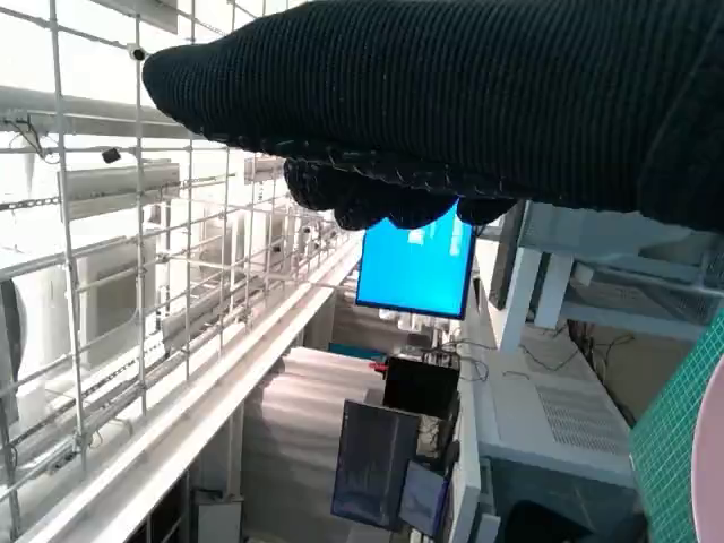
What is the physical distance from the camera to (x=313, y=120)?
0.068 meters

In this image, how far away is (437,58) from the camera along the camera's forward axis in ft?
0.196

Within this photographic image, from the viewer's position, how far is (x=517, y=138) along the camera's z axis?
59 millimetres

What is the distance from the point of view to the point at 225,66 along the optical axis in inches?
2.82

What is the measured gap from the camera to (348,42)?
0.063 m

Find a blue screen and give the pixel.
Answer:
(419, 265)

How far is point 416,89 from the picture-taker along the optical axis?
6.2 cm

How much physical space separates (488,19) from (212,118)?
0.045 metres

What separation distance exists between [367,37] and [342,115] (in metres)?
0.011

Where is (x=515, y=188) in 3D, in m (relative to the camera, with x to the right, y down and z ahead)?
(0.022, -0.011, 0.064)

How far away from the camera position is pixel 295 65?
0.066m

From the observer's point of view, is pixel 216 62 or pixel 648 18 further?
pixel 216 62

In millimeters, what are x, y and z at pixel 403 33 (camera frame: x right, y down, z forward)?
(6, -32, 61)

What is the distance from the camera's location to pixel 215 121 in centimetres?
7.5

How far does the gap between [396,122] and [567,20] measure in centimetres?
2.4
